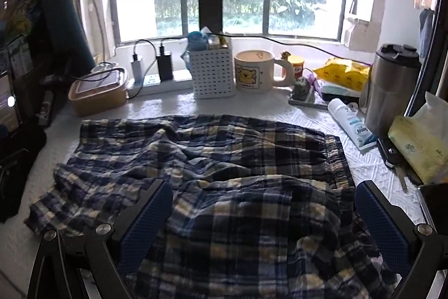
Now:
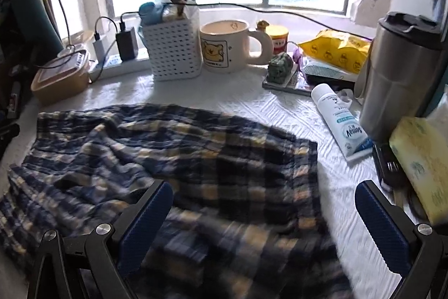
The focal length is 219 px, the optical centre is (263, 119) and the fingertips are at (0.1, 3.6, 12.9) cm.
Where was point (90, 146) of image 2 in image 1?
[157, 145]
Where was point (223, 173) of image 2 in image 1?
[279, 158]
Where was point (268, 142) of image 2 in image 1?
[307, 136]
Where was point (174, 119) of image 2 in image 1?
[231, 124]
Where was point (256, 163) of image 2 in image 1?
[303, 149]
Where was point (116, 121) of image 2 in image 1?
[173, 127]
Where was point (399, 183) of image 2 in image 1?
[398, 161]
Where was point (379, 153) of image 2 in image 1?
[382, 143]
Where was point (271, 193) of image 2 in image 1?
[315, 168]
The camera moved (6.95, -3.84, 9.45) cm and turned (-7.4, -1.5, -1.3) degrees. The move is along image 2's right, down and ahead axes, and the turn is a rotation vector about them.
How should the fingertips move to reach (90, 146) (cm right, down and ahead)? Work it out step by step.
Match in image 1: (157, 145)
Lens distortion: too large to triangulate
Estimated depth ~ 21.4 cm
Right of the camera ~ -22.2 cm
Down from the camera ~ 3.4 cm
From the fingertips = (right, down, depth) - fingertips = (-22.2, 3.4, 21.4) - (0.1, 3.6, 12.9) = (-22.3, -0.2, 8.5) cm
Between the fingers? no
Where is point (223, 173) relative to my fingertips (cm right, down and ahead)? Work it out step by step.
Match in image 1: (279, 158)
Lens distortion: small
With the camera's turn undone = (279, 158) rotated by (7.4, 1.5, 1.3) degrees = (284, 130)
Parallax in x = 284 - 223 = 61 px
Pixels from centre = 284 - 263 = 21 px
Depth = (focal length * move right - pixels from centre * move ahead) / parallax = (219 * 6.95 - 21 * 9.45) / 61 = (1522.05 - 198.45) / 61 = 1323.6 / 61 = 21.7 cm
Right of the camera ~ -4.1 cm
Down from the camera ~ 5.5 cm
From the fingertips = (right, down, depth) - fingertips = (-4.1, 5.5, 21.7) - (0.1, 3.6, 12.9) = (-4.2, 1.9, 8.8) cm
Between the fingers? no
